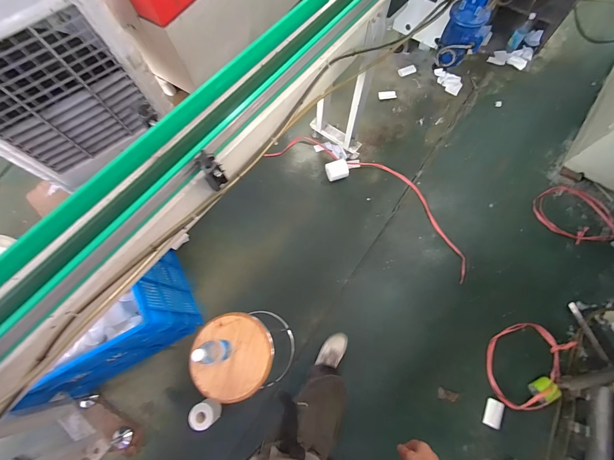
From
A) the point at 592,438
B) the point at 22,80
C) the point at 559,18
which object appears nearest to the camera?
the point at 22,80

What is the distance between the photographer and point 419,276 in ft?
5.128

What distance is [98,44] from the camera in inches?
35.94

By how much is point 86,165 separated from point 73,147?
81 mm

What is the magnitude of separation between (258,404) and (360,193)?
1.189m

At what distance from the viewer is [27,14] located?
0.772 meters

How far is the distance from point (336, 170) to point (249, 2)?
1.080 m

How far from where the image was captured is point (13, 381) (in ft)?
1.999

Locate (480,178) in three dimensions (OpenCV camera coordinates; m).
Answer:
(1.029, -0.305, 1.673)

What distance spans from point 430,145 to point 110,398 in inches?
84.00

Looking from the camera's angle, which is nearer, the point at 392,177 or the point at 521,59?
the point at 392,177

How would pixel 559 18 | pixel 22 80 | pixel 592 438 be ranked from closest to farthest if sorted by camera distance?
1. pixel 22 80
2. pixel 592 438
3. pixel 559 18

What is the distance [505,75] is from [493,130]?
455 millimetres

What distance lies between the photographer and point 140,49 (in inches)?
64.91

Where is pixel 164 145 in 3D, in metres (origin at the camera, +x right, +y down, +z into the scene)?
(-0.390, -0.230, 0.770)

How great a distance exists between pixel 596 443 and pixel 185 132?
6.628ft

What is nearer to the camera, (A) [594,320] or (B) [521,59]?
(A) [594,320]

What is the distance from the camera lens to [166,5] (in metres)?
1.350

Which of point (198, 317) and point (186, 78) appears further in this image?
point (186, 78)

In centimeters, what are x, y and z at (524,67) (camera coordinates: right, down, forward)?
(143.0, -107.3, 185.6)

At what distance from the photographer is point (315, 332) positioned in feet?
4.626

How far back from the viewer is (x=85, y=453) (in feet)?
3.624

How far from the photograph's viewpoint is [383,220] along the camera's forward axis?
5.291 ft
